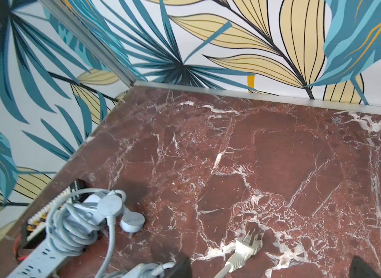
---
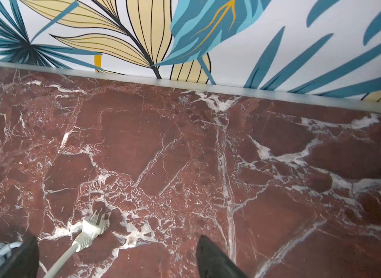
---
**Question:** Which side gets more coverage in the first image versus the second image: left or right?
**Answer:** left

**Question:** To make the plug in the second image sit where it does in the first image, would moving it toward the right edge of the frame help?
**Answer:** yes

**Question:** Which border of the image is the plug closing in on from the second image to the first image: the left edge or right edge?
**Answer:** right edge

